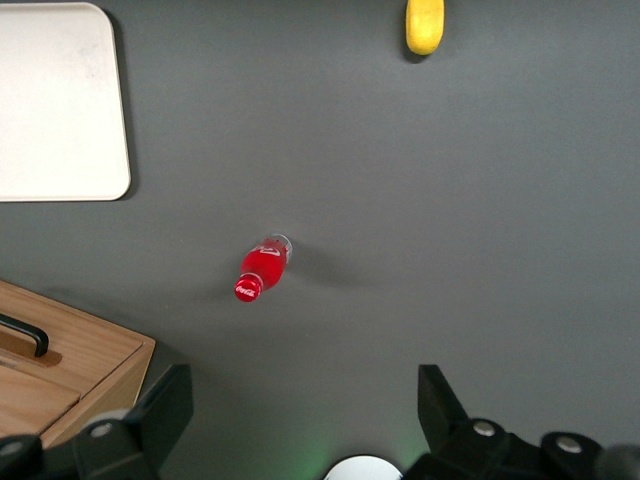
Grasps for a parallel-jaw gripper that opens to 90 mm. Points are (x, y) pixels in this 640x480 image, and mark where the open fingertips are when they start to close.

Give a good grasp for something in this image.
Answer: [[232, 266], [278, 289]]

